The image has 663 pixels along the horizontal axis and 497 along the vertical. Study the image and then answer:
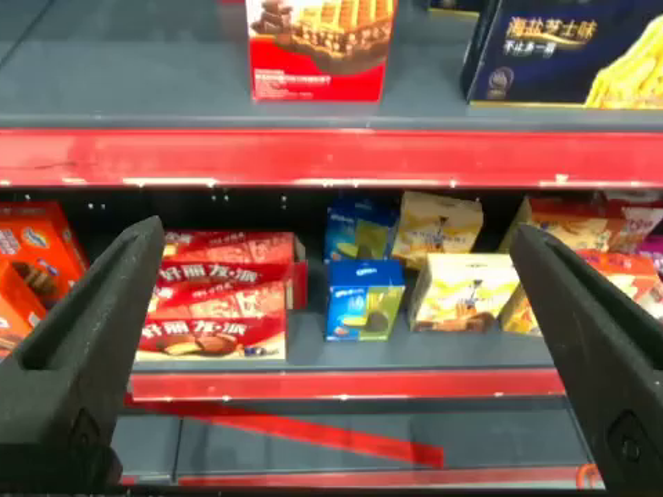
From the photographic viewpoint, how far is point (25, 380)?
6.5 cm

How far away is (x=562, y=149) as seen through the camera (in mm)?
372

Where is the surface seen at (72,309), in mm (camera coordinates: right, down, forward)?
(-47, 11, 78)

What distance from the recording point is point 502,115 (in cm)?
35.4

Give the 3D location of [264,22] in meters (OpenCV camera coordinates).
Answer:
(-0.045, -0.148, 0.292)

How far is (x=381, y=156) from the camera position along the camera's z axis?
35.6 cm

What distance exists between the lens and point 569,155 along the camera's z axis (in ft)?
1.23

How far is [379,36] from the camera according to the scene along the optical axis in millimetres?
307

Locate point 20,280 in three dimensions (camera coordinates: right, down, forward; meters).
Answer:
(-0.411, 0.043, 0.569)

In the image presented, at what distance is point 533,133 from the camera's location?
1.178ft

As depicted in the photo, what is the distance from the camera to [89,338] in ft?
0.24

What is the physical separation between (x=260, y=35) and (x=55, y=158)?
0.17 meters

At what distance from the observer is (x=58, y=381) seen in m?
0.07
